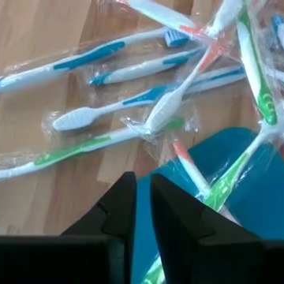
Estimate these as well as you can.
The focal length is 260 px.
Q: From where this photo was taken, how far away is the toothbrushes @ (x=101, y=142)?
A: That's 191 millimeters.
Q: How far left/right must the TCP travel to sit in line with the toothbrushes @ (x=101, y=142)?
A: Approximately 24 millimeters left.
